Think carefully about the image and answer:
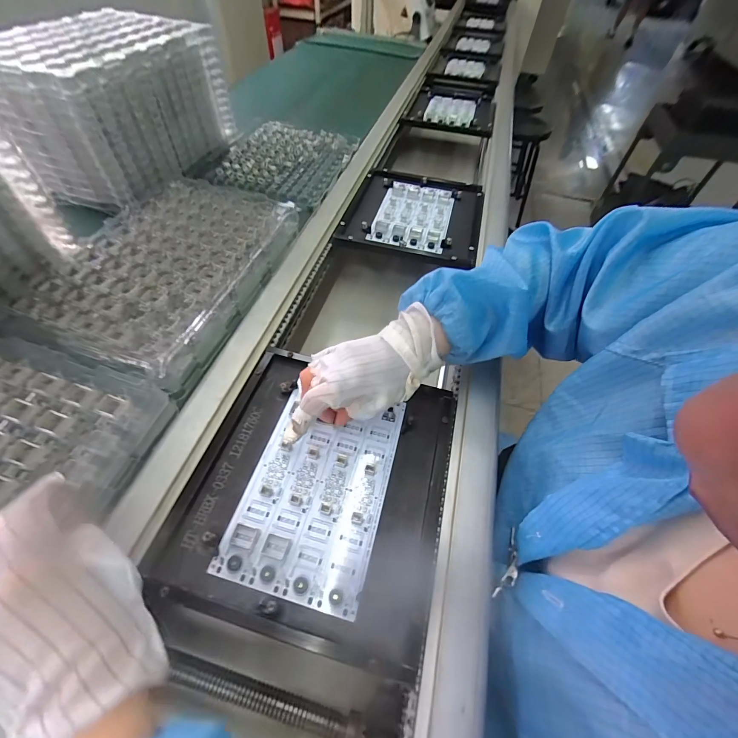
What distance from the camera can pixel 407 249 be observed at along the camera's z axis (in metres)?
0.558

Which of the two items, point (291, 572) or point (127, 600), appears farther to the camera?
point (291, 572)

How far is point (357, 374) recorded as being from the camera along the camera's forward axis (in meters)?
0.302

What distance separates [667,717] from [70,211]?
0.867 m

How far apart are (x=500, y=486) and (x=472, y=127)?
94.2cm

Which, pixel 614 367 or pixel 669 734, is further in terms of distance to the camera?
pixel 614 367

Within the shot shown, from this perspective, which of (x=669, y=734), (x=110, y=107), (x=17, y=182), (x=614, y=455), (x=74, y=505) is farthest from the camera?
(x=110, y=107)

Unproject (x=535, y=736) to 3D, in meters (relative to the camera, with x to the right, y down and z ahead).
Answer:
(0.111, 0.245, 0.227)

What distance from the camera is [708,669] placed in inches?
6.05

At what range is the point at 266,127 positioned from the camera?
2.401 feet

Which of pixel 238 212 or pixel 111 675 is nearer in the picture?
pixel 111 675

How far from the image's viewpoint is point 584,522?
0.236 metres

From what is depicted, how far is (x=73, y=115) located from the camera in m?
0.427

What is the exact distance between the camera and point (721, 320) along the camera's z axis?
0.204m

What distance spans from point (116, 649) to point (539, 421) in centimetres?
35.4

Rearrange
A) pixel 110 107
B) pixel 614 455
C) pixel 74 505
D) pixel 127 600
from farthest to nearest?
pixel 110 107
pixel 74 505
pixel 614 455
pixel 127 600

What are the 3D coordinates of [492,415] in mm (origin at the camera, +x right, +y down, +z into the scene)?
(141, 53, 390)

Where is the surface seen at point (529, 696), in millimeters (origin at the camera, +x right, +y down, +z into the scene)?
(113, 230, 239)

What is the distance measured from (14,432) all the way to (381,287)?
554mm

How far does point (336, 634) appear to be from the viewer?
266 mm

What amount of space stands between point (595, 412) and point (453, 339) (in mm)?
132

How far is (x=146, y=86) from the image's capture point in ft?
1.660

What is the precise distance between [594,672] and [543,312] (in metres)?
0.284
